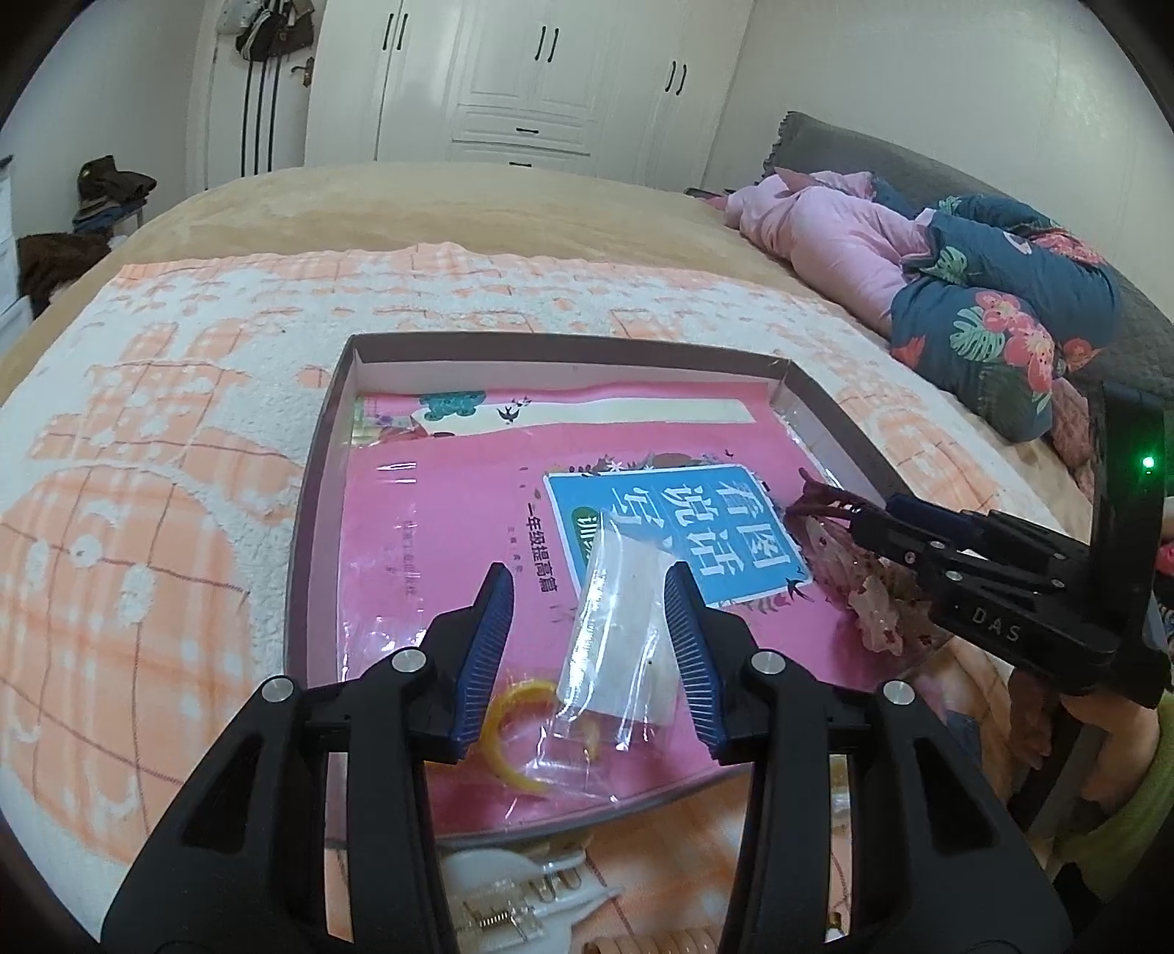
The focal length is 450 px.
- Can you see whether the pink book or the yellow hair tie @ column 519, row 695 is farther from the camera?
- The pink book
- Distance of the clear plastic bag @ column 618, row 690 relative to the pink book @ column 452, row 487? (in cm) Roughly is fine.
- 12 centimetres
